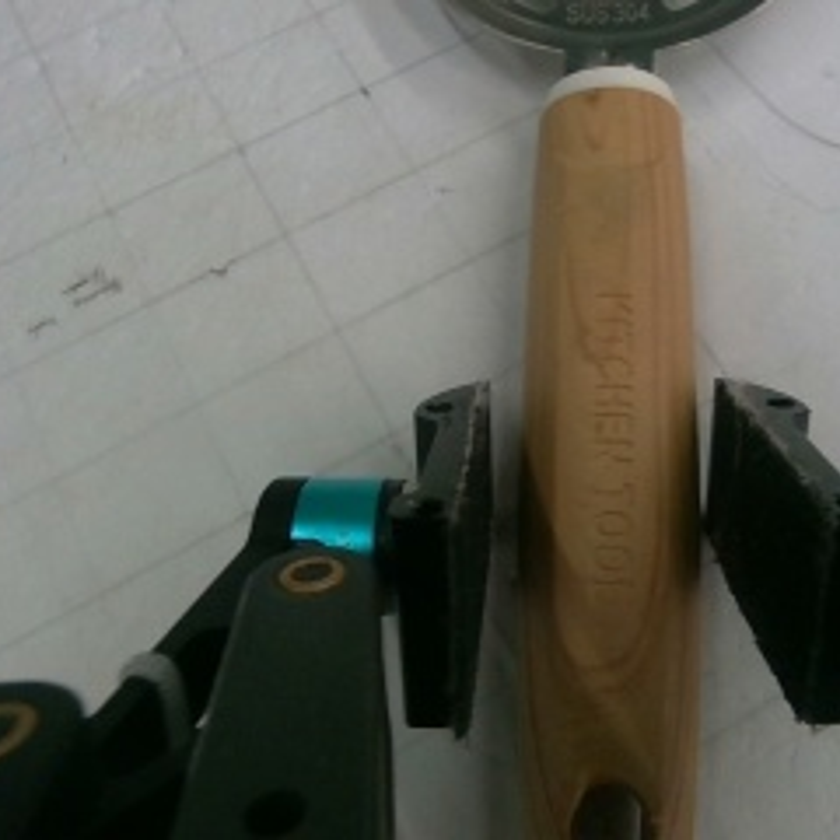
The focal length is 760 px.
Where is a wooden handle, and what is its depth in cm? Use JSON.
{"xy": [610, 498], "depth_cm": 8.2}
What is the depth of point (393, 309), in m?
0.117
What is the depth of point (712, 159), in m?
0.124
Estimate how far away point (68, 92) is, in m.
0.132
